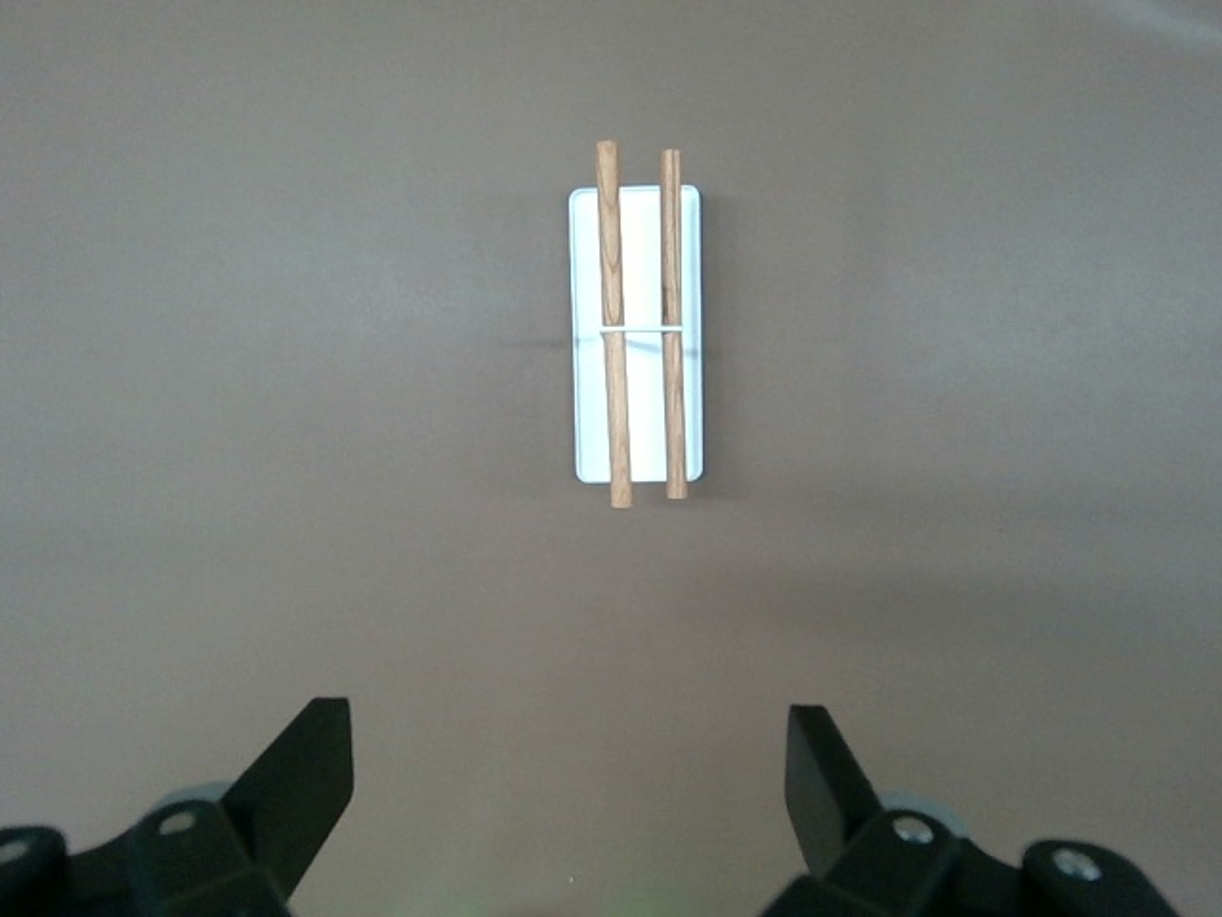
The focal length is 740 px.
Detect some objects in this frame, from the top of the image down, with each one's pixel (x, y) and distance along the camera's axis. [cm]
wooden stick: [608, 151], 48.0 cm
wooden stick: [671, 182], 50.4 cm
white plastic tray: [640, 218], 60.0 cm

